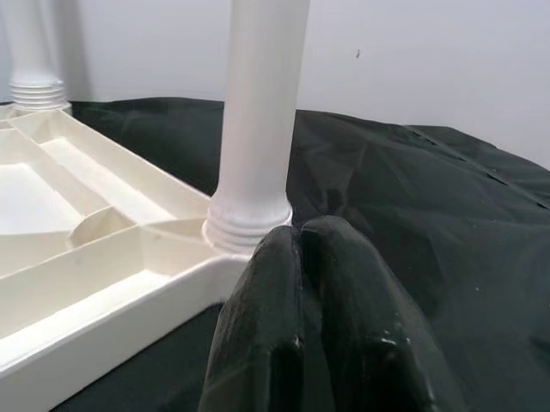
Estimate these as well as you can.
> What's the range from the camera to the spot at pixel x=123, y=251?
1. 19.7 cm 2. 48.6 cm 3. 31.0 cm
1
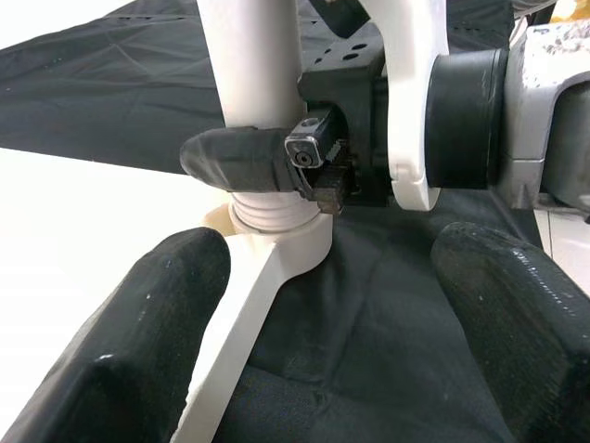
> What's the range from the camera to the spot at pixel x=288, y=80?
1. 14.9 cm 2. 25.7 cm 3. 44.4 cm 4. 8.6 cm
1
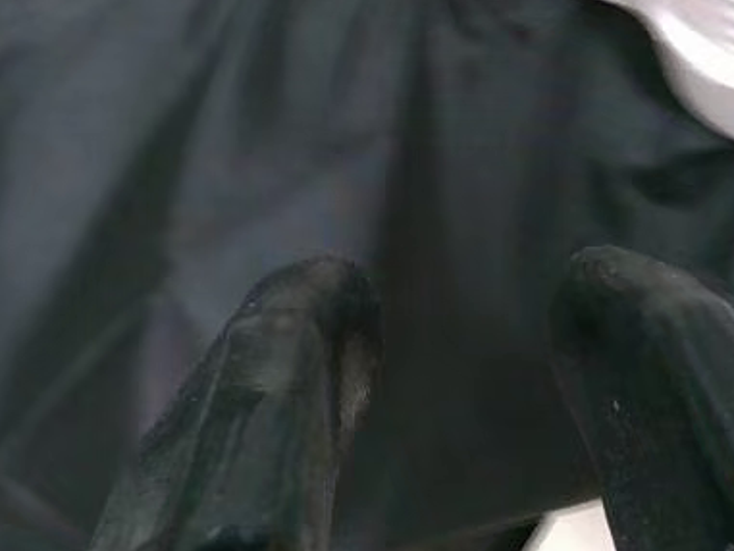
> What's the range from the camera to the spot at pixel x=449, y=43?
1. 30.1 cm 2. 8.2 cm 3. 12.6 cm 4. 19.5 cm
4
